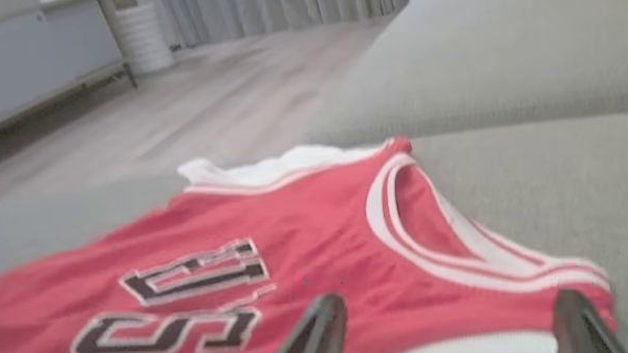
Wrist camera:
Checking: how far is the spot at (x=201, y=228) from my camera right now in cm? No need to be exact. Leave out the unit.

33

Checking: how far is the spot at (x=153, y=42) from my camera right now in cm? No need to be exact. Leave out the unit.

345

Checking: how far is the spot at (x=213, y=102) from my camera right now in cm? No need to be exact. Leave out the unit.

247

Checking: how far is the spot at (x=77, y=243) from my camera right now in cm? No need to be exact. Leave out the unit.

39

Checking: how far is the spot at (x=219, y=59) from my camera right now in cm? No need to be exact. Leave out the unit.

346

Checking: how far is the spot at (x=600, y=222) from my camera right now in cm? No need to be exact. Leave out the unit.

23

What is the depth value of the spot at (x=621, y=28) in cm? No need to be exact. Leave out the unit.

63

how far is it the spot at (x=77, y=243) to the spot at (x=600, y=222)
In cm, please. No need to be exact. Leave out the unit.

34

